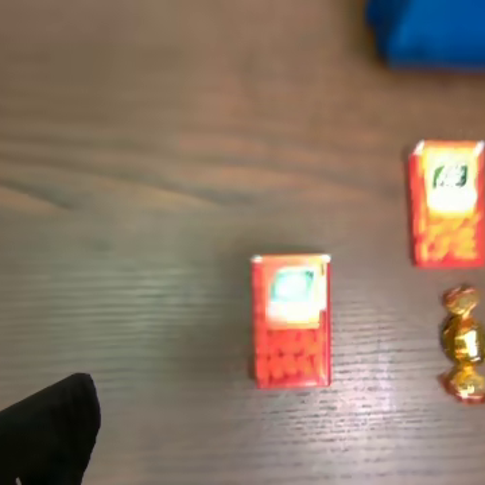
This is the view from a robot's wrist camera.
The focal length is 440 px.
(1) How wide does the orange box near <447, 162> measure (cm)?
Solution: 3.9 cm
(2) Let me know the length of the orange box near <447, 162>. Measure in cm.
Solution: 6.6 cm
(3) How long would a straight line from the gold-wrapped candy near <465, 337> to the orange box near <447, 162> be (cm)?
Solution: 9.1 cm
